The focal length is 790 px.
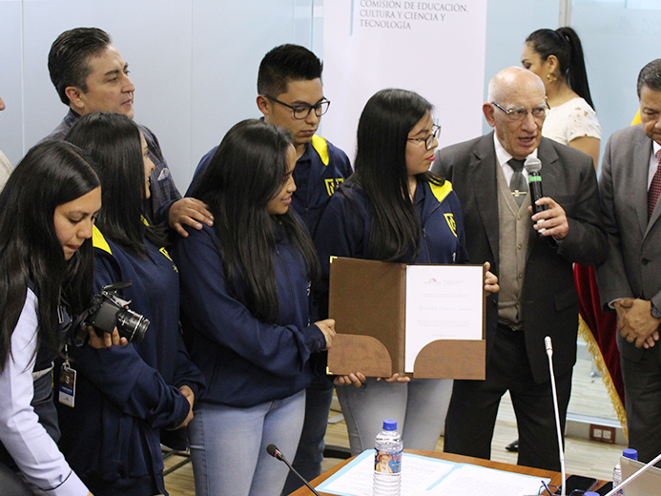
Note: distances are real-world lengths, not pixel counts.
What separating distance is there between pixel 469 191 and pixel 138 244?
121 cm

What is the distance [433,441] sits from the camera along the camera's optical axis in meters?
2.60

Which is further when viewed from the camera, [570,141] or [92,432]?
[570,141]

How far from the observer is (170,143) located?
4201mm

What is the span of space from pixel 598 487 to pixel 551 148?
1307mm

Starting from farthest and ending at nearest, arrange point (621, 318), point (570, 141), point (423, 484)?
point (570, 141) → point (621, 318) → point (423, 484)

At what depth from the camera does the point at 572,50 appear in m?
3.79

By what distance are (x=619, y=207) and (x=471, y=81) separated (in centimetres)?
119

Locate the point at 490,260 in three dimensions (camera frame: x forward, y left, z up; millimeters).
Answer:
(2734, -556, -45)

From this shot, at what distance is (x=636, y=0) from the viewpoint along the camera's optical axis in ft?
13.1

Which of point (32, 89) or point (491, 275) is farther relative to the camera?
point (32, 89)

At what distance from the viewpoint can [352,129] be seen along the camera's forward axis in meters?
3.92

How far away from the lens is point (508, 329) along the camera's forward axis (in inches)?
109

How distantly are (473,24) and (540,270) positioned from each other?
63.0 inches

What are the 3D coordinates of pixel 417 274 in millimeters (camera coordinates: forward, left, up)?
(2424, -267, -80)

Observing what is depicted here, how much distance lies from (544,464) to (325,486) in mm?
1203

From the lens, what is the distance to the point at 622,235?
9.54ft

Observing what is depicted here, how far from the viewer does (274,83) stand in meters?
2.90

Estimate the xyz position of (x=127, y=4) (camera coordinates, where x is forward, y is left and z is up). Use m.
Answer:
(4.07, 1.04, 1.25)

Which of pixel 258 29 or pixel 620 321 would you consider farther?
pixel 258 29

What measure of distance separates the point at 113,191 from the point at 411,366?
1018 mm

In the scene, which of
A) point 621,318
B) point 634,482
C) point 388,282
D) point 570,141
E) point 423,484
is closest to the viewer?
point 634,482

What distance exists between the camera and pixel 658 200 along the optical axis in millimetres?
2790
